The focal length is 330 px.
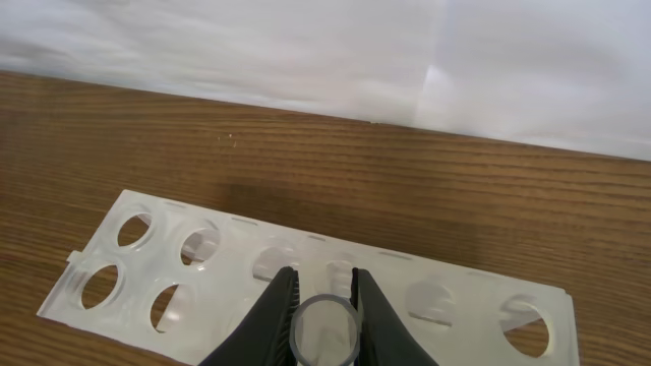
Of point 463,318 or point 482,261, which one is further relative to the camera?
point 482,261

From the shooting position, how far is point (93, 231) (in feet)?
0.80

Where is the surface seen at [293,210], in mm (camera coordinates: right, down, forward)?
(-22, 18, 239)

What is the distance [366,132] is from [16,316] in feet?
0.89

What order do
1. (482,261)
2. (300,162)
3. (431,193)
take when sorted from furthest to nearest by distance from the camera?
(300,162)
(431,193)
(482,261)

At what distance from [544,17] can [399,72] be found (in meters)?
0.09

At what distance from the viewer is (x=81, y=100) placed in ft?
1.04

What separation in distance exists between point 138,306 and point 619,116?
0.30 metres

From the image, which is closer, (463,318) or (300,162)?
(463,318)

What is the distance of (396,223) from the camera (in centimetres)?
22.9

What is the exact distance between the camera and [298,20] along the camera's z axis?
221mm

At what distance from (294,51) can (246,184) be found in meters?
0.10

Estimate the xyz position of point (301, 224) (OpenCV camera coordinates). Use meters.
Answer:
(-0.016, 0.027, 0.233)

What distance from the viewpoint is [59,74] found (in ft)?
1.10

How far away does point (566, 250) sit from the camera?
0.21m

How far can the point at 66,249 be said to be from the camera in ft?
0.77

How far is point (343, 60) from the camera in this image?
0.780 ft

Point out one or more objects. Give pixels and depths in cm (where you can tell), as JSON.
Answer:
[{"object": "white rack", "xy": [153, 266], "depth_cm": 12.8}, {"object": "clear tube", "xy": [326, 333]}]
